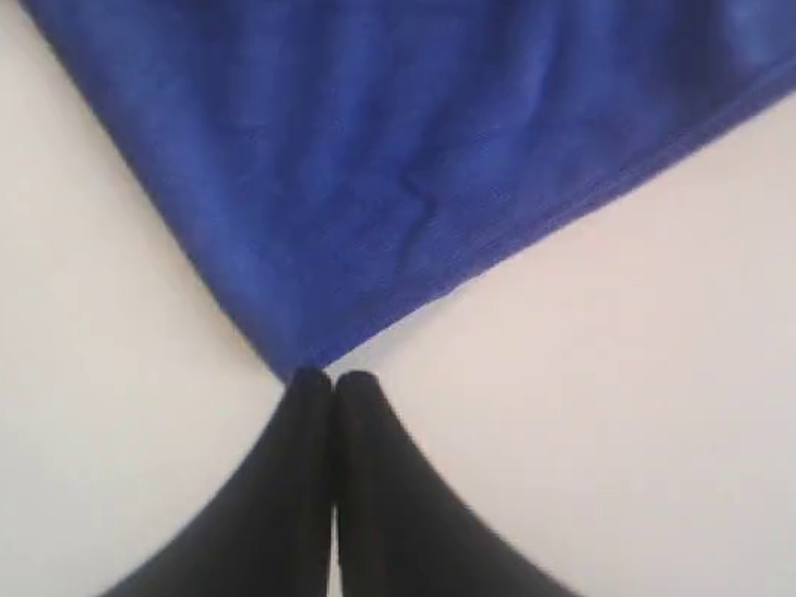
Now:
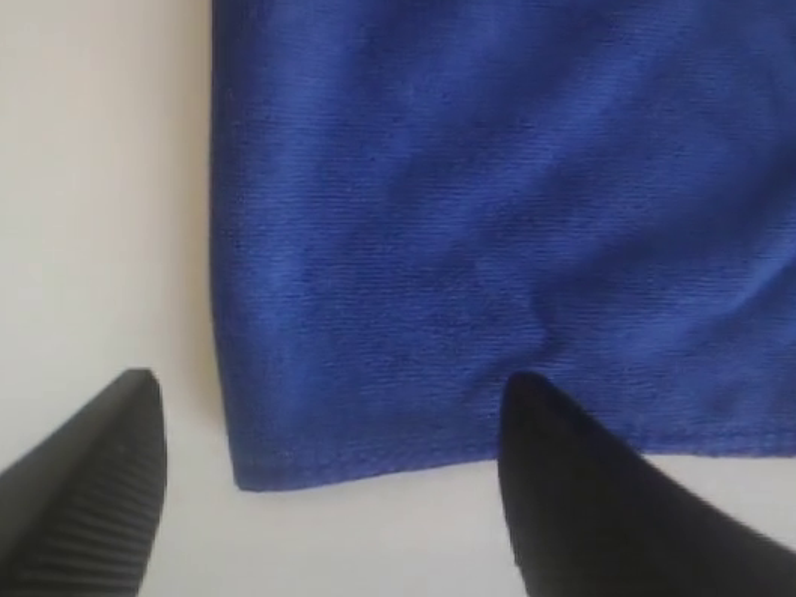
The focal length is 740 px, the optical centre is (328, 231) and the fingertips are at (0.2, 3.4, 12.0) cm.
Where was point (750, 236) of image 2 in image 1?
[509, 62]
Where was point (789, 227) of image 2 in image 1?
[530, 39]
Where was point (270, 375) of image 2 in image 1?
[269, 320]
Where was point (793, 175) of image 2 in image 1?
[512, 5]
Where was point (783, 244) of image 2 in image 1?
[533, 49]
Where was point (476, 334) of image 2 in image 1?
[381, 227]
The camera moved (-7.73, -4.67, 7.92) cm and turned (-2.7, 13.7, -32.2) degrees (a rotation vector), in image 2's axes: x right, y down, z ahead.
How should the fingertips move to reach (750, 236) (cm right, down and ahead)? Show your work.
Match in image 1: (509, 62)
Lens distortion: small
Without the rotation = (509, 62) rotated by (2.7, -13.7, 32.2) degrees = (407, 106)
Parallax in x = 407 - 750 = -343 px
Pixels from centre = 407 - 328 = 79 px
Depth = (focal length × move right - pixels from centre × move ahead) / parallax = (740 × (-7.73) - 79 × 7.92) / (-343) = (-5720.2 - 625.68) / (-343) = -6345.88 / (-343) = 18.5 cm
Right of the camera ≈ 10.4 cm
Down from the camera ≈ 0.1 cm
From the fingertips = (right, down, depth) - fingertips = (10.4, 0.1, 18.5) - (0.2, 3.4, 12.0) = (10.2, -3.3, 6.5) cm
Between the fingers? no
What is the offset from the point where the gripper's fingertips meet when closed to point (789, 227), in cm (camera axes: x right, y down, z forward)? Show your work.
Match in image 1: (530, 39)
Lens distortion: small
Without the rotation = (530, 39) rotated by (2.7, -13.7, 32.2) degrees = (435, 99)
Parallax in x = 435 - 789 = -354 px
Pixels from centre = 435 - 328 = 107 px
Depth = (focal length × move right - pixels from centre × move ahead) / parallax = (740 × (-7.73) - 107 × 7.92) / (-354) = (-5720.2 - 847.44) / (-354) = -6567.64 / (-354) = 18.6 cm
Right of the camera ≈ 11.4 cm
Down from the camera ≈ -0.1 cm
From the fingertips = (right, down, depth) - fingertips = (11.4, -0.1, 18.6) - (0.2, 3.4, 12.0) = (11.2, -3.5, 6.6) cm
Between the fingers? no
